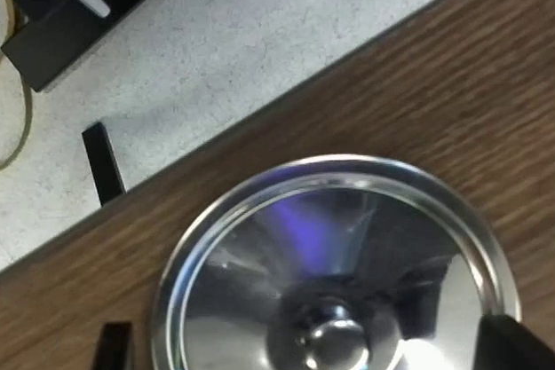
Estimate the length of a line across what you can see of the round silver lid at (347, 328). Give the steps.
Physical size ~ 8.2 cm
Endpoints: (165, 271), (470, 367)
Apparent size = sqrt((470 - 165)**2 + (367 - 271)**2) = 320 px
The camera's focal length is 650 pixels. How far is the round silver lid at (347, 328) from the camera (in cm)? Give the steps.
Distance = focal length * physical size / apparent size = 650 * 8.2 / 320 = 16.7 cm
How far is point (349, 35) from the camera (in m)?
0.767
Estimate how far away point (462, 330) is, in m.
0.165
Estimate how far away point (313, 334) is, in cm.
16.8
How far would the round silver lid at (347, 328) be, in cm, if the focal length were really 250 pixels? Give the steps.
Distance = focal length * physical size / apparent size = 250 * 8.2 / 320 = 6.4 cm
